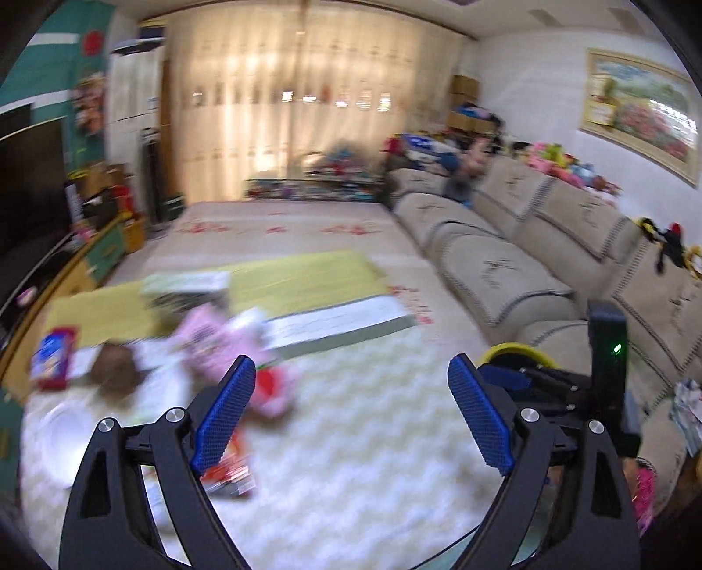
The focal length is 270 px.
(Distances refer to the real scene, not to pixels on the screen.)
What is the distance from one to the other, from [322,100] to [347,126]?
384mm

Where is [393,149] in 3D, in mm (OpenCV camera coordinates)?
(434, -1352, 2355)

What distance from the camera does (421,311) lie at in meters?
1.257

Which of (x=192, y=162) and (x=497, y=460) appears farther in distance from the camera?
(x=192, y=162)

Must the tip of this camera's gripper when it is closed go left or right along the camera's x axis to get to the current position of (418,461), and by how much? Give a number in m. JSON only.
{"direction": "right", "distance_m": 0.071}

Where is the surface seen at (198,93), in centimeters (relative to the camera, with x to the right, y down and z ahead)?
(-143.8, -187.2, 176.5)

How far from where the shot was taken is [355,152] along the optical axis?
8.446 feet

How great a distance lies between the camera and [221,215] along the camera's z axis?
194.6 cm

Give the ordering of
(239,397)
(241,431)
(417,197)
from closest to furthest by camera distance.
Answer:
(239,397), (241,431), (417,197)

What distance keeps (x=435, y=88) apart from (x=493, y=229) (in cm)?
174.3

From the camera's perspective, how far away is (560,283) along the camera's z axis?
1.101 meters

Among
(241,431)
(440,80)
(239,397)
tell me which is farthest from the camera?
(440,80)

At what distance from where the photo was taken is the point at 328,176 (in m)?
2.439

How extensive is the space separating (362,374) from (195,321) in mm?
195

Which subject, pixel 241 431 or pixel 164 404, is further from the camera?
pixel 241 431

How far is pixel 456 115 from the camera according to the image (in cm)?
204.3

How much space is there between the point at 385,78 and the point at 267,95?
1.169 m

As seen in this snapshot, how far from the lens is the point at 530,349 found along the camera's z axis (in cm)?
43.4

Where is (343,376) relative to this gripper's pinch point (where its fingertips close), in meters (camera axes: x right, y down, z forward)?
(-0.006, 0.068, 0.174)

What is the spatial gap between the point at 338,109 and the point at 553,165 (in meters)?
2.009

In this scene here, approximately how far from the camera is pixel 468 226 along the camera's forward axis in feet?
5.029

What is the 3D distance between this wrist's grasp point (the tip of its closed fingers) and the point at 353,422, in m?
0.165

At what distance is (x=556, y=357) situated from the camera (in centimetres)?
72.7

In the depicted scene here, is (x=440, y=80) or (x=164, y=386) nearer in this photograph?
(x=164, y=386)

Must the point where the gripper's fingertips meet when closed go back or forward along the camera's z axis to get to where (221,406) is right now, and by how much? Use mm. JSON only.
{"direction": "back", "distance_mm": 53}

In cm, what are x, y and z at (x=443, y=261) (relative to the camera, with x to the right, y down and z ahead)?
(52.8, -15.3, 144.0)

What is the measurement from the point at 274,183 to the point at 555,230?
7.682ft
